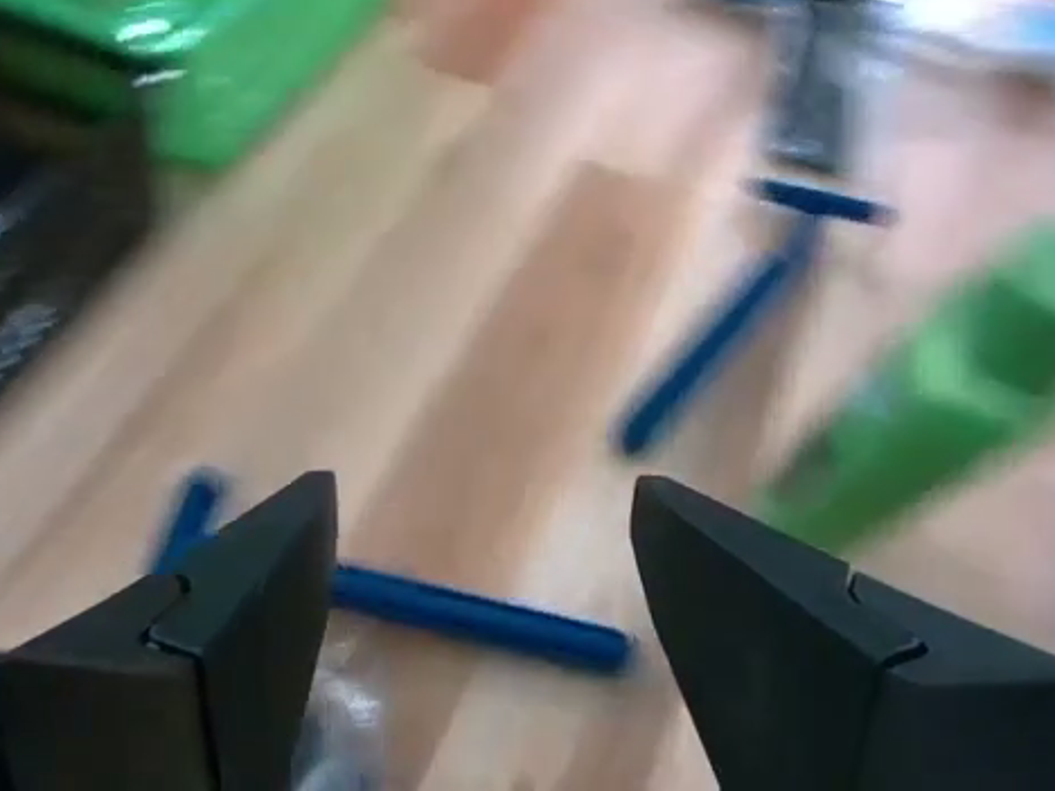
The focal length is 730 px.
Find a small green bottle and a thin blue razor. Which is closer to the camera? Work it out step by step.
Small green bottle: pixel (947, 386), depth ~ 11.9 cm
Thin blue razor: pixel (474, 618), depth ~ 17.0 cm
Comparison: 11.9 < 17.0
Closer: small green bottle
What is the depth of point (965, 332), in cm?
11.5
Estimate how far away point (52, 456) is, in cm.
20.1
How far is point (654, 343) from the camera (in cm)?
21.9
